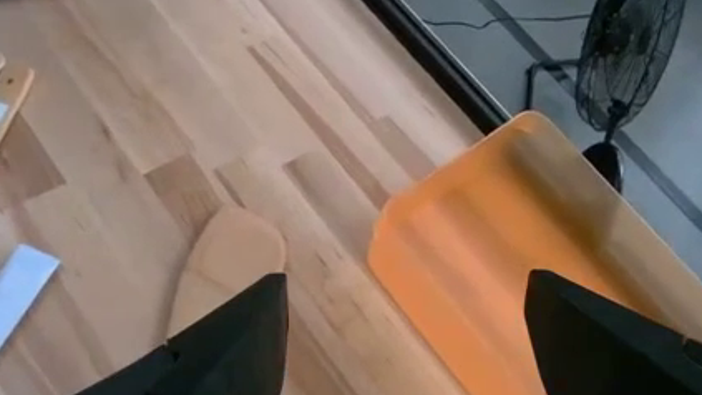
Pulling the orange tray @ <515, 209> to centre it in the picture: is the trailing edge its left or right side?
right

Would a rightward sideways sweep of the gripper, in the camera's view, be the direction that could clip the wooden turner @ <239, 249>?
no

